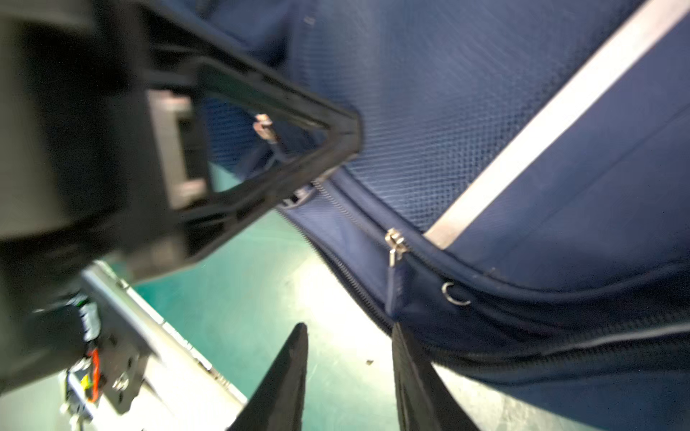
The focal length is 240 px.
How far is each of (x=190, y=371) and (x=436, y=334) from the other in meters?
0.218

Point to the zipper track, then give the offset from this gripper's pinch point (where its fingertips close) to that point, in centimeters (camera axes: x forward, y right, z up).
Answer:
(354, 213), offset (3.0, 0.5, 4.9)

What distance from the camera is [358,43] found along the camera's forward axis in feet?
0.365

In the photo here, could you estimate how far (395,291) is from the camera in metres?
0.125

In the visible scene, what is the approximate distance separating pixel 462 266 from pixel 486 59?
82 millimetres

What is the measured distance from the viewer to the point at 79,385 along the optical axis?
265mm

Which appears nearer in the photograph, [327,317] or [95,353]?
[327,317]

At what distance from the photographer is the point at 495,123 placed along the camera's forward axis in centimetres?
9.8

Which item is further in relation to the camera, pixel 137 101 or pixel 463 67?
pixel 463 67

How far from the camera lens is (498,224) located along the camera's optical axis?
0.344ft

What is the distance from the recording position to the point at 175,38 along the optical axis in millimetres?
62

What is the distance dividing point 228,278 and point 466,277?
183mm

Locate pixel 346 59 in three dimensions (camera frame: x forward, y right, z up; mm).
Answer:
(114, 2, 66)

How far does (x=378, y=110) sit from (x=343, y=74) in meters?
0.024

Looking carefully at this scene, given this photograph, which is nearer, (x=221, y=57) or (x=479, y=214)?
(x=221, y=57)

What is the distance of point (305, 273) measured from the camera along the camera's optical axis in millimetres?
177

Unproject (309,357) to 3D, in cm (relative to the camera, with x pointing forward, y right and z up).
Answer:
(17.1, -2.3, -9.8)

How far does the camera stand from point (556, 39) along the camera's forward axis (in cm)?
8.5
